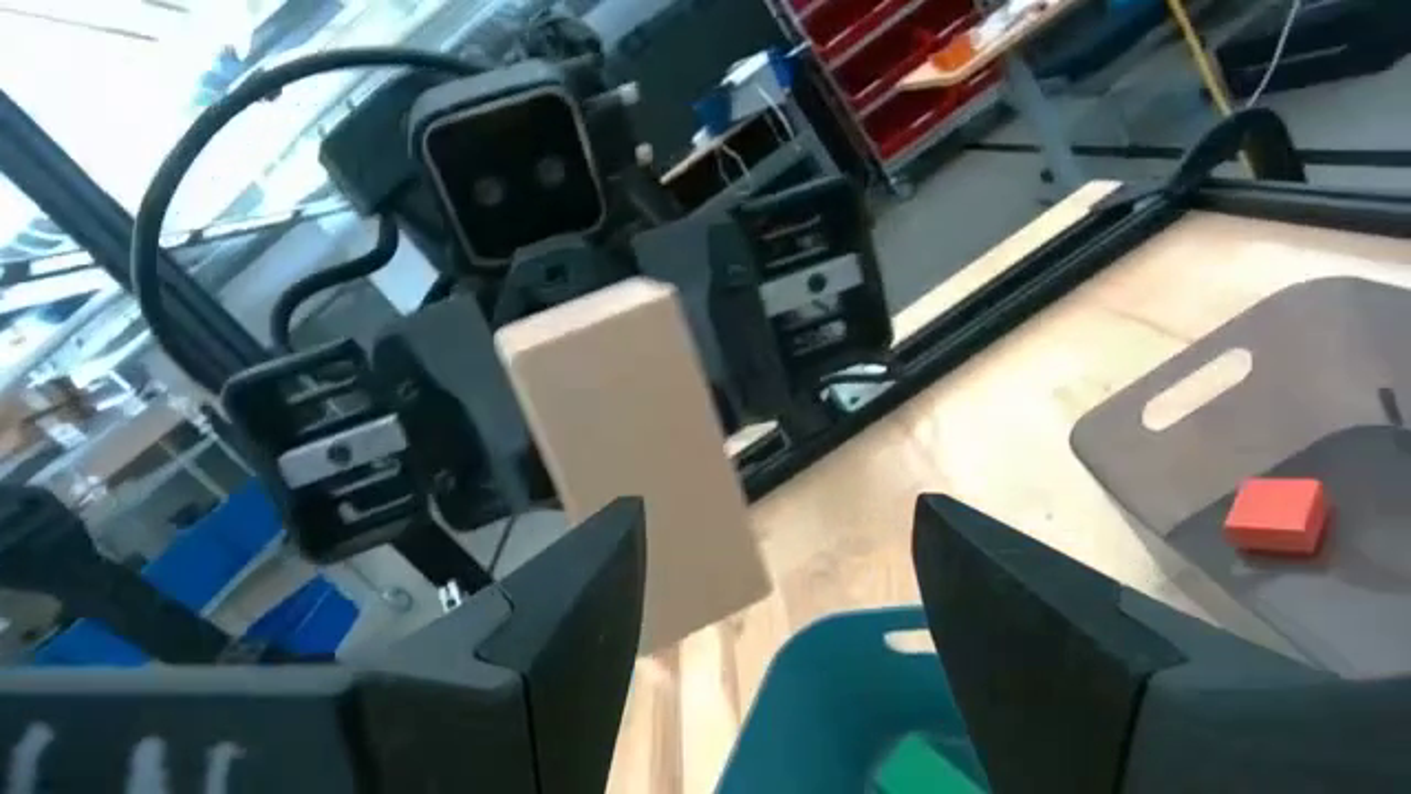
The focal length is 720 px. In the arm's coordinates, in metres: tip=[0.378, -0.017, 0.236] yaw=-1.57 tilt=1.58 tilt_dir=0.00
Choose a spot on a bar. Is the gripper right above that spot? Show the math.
Bar: pixel (636, 459)
Where the gripper would land: below the picture
Gap right in the picture ≈ -0.016 m
Gap up in the picture ≈ 0.015 m
Picture right, in the arm's axes = (cos(yaw), sin(yaw)) = (cos(-1.57), sin(-1.57)) = (0.001, -1.000)
Picture up, in the arm's axes = (-sin(yaw), cos(yaw)) = (1.000, 0.001)
Move = gap right * picture right + gap up * picture up = -0.016 * (0.001, -1.000) + 0.015 * (1.000, 0.001) = (0.015, 0.016) m
Target = tip + move = (0.378, -0.017) + (0.015, 0.016) = (0.393, -0.001) m
Length of the move = sqrt(0.015^2 + 0.016^2) = 0.022 m
Lined up (within 0.02 m)? 0.022 >= 0.02, so no
